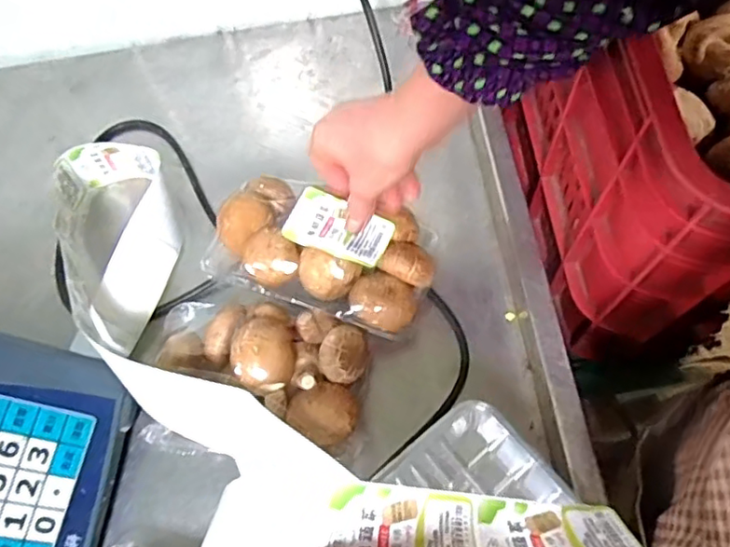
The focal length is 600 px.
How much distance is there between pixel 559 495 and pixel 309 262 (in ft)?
0.777

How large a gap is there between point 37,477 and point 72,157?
0.274 m

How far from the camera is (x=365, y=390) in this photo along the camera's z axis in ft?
1.509

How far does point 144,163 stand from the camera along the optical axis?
1.825 ft

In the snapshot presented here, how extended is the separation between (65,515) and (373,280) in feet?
0.922

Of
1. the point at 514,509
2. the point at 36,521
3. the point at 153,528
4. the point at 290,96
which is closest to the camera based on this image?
the point at 514,509

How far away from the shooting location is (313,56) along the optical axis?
0.621 m

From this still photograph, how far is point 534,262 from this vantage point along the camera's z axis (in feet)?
1.573

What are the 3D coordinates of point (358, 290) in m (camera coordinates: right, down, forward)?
(-0.005, 0.013, 0.464)

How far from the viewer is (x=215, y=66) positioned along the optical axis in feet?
2.076

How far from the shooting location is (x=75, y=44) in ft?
2.098

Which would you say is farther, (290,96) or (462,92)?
(290,96)

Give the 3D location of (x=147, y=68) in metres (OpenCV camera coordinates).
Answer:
(-0.230, -0.217, 0.633)

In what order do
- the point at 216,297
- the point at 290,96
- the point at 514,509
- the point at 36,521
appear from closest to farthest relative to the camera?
the point at 514,509
the point at 36,521
the point at 216,297
the point at 290,96

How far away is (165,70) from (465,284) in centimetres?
39.2

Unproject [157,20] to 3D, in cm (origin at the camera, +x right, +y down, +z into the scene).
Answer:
(-21.7, -26.4, 62.3)

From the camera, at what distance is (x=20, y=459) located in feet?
1.372

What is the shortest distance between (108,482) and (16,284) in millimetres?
215

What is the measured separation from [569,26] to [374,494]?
241mm

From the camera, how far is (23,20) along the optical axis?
60.1 cm

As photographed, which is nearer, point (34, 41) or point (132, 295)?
point (132, 295)

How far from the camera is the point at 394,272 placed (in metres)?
0.471

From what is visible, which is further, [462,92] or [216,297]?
[216,297]
